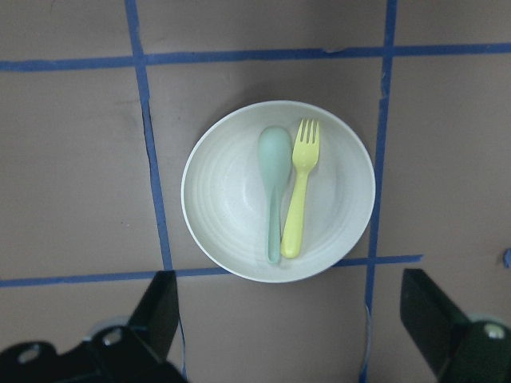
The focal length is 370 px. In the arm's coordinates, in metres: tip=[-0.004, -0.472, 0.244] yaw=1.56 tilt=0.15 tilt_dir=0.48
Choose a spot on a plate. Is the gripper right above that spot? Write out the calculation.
Plate: pixel (222, 191)
Where the gripper would land: (261, 150)
Error right in the image ≈ -0.043 m
Error up in the image ≈ -0.044 m
Image right, in the arm's axes = (cos(yaw), sin(yaw)) = (cos(1.56), sin(1.56)) = (0.011, 1.000)
Image up, in the arm's axes = (-sin(yaw), cos(yaw)) = (-1.000, 0.011)
Move = error right × image right + error up × image up = -0.043 × (0.011, 1.000) + (-0.044) × (-1.000, 0.011) = (0.044, -0.043) m
Target = tip + move = (-0.004, -0.472) + (0.044, -0.043) = (0.040, -0.515) m
Length of the move = √(0.044² + (-0.043)²) = 0.062 m
Lined up (within 0.02 m)? 0.062 ≥ 0.02, so no
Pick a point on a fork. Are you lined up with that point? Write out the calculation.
Fork: pixel (306, 151)
Where the gripper would land: (261, 150)
Error right in the image ≈ 0.045 m
Error up in the image ≈ 0.001 m
Image right, in the arm's axes = (cos(yaw), sin(yaw)) = (cos(1.56), sin(1.56)) = (0.011, 1.000)
Image up, in the arm's axes = (-sin(yaw), cos(yaw)) = (-1.000, 0.011)
Move = error right × image right + error up × image up = 0.045 × (0.011, 1.000) + 0.001 × (-1.000, 0.011) = (-0.001, 0.045) m
Target = tip + move = (-0.004, -0.472) + (-0.001, 0.045) = (-0.005, -0.427) m
Length of the move = √((-0.001)² + 0.045²) = 0.045 m
Lined up (within 0.02 m)? 0.045 ≥ 0.02, so no
